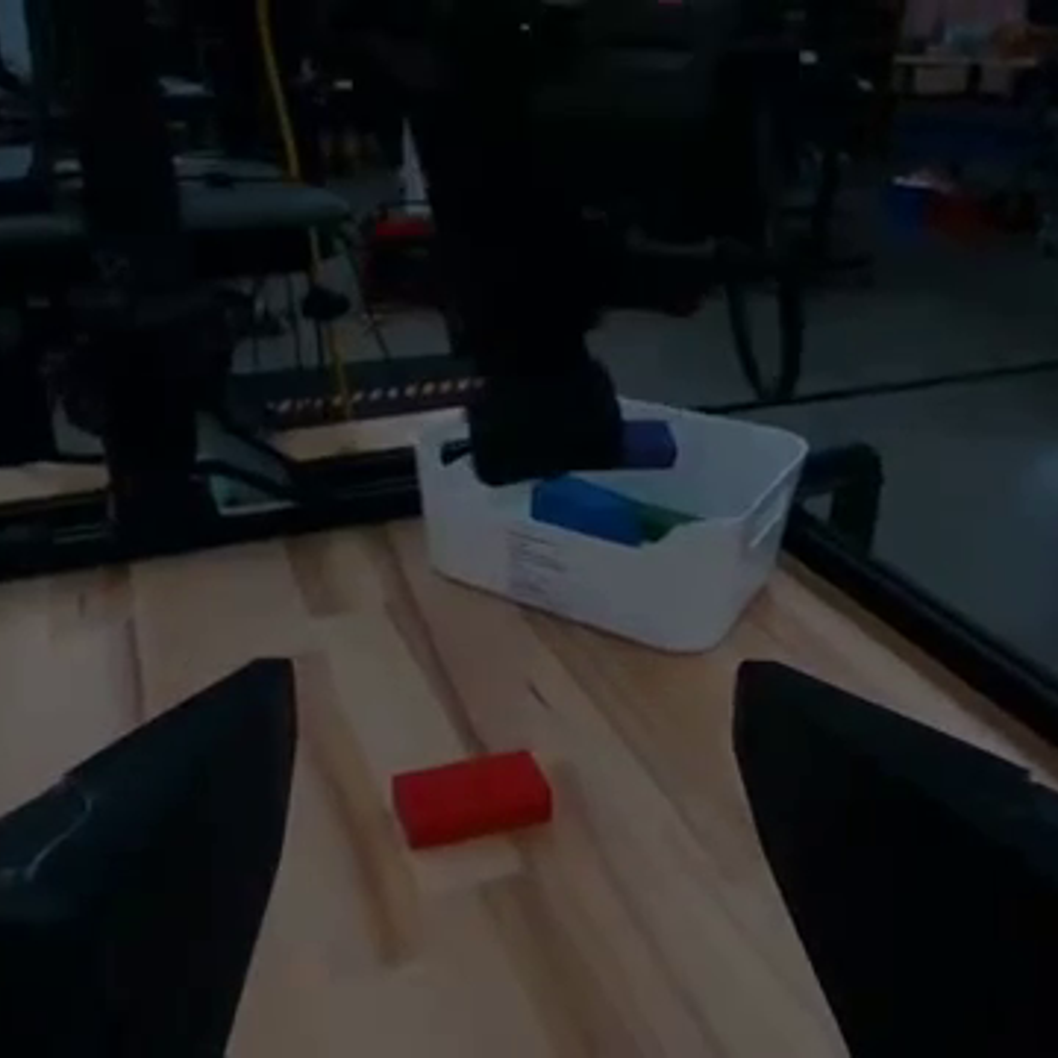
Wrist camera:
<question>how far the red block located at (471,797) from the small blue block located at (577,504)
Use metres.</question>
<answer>0.236 m.</answer>
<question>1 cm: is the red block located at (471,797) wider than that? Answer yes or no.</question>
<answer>Yes.</answer>
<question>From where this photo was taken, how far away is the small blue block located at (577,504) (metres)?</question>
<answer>0.571 m.</answer>
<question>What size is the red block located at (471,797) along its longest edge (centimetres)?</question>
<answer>6.3 cm.</answer>
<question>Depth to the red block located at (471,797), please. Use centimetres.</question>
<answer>38.3 cm.</answer>
